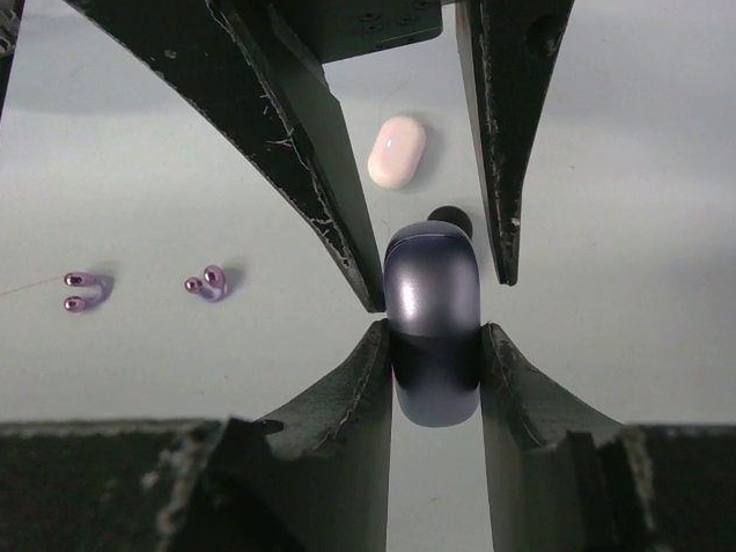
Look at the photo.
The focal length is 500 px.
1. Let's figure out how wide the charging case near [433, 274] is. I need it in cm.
2.5
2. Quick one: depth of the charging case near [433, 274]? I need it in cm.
13.2
